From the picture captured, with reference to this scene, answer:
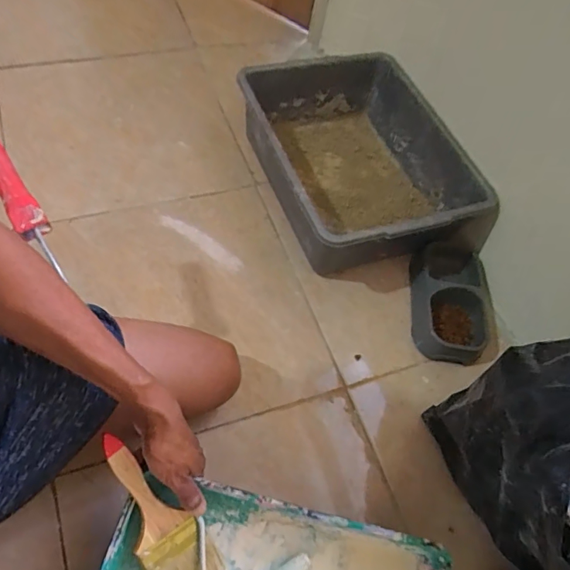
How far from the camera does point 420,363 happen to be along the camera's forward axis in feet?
2.173

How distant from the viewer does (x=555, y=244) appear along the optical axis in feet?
2.669

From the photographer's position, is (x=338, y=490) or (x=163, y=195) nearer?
(x=338, y=490)

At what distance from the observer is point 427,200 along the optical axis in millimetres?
810

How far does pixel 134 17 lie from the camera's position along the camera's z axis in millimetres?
960

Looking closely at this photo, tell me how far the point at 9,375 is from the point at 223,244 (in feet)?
1.340

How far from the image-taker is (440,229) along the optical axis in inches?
29.49

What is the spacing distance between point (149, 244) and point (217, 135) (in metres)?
0.263

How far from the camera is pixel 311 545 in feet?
1.542

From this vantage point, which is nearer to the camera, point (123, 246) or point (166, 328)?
point (166, 328)

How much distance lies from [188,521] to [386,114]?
2.454 feet

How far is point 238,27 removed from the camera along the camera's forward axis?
0.998 metres

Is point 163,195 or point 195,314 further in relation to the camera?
point 163,195

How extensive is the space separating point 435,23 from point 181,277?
654 mm

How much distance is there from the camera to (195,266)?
703mm

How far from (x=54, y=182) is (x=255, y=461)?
0.550 m

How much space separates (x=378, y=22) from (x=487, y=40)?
22.2cm

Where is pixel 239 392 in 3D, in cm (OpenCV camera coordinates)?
(-6.3, 15.0, 60.8)

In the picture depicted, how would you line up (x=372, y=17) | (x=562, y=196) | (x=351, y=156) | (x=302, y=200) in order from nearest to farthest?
(x=302, y=200)
(x=562, y=196)
(x=351, y=156)
(x=372, y=17)

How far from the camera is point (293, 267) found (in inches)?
29.00

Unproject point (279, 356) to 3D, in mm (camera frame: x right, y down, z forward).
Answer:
(-9, 106, 645)

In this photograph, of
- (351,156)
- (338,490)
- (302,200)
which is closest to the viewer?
(338,490)

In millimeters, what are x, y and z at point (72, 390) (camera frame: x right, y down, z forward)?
(-202, 101, 411)
